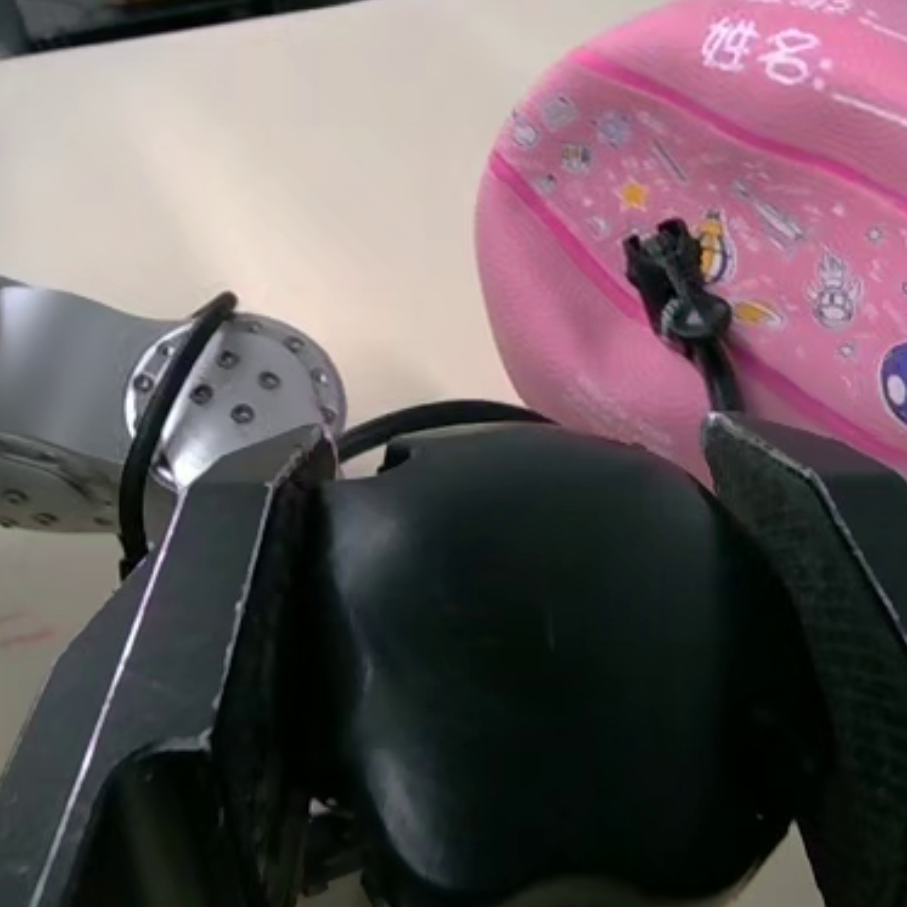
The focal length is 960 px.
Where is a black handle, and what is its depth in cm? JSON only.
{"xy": [519, 643], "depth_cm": 6.9}
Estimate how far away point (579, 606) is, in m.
0.071
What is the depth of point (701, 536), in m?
0.079
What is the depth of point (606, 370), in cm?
25.9
